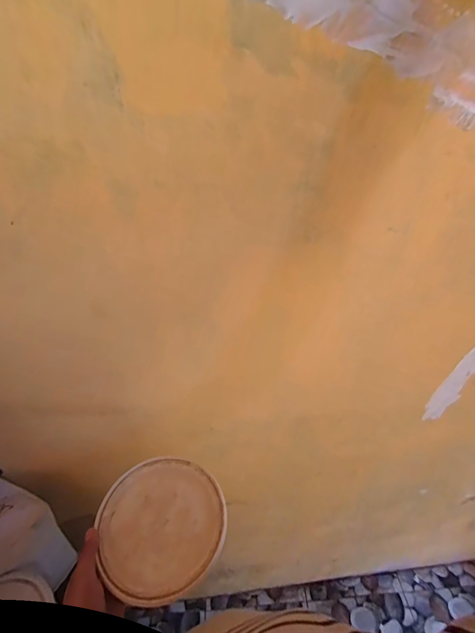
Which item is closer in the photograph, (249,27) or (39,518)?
(249,27)

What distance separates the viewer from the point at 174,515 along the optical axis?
0.463 meters

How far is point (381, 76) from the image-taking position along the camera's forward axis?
30.5 centimetres

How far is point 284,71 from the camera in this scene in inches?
11.42

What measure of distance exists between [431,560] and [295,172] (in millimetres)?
1726

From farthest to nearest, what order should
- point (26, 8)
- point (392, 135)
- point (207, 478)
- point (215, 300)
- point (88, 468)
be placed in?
point (88, 468)
point (207, 478)
point (215, 300)
point (392, 135)
point (26, 8)

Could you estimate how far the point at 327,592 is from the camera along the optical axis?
1.324 meters

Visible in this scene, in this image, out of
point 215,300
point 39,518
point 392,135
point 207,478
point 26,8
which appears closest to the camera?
point 26,8

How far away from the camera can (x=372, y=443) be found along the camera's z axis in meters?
0.717

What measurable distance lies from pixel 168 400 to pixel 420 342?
17.56 inches

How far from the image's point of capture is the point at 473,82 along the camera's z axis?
0.318m

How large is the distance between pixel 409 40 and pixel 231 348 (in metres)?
0.403

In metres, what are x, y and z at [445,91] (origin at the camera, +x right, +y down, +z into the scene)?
(0.211, -0.229, 0.318)

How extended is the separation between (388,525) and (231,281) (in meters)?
1.101

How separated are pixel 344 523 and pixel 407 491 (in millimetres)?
249

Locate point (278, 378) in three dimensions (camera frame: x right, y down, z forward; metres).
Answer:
(0.072, 0.109, 0.545)

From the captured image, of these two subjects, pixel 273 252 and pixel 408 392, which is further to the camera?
pixel 408 392

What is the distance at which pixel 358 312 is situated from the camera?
0.476 m

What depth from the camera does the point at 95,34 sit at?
10.33 inches

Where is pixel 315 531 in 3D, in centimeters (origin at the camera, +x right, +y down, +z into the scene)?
(25.9, 71.8, 104.5)

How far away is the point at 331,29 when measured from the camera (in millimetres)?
279

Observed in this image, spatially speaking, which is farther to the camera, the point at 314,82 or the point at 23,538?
the point at 23,538

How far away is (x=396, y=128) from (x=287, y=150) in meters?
0.116
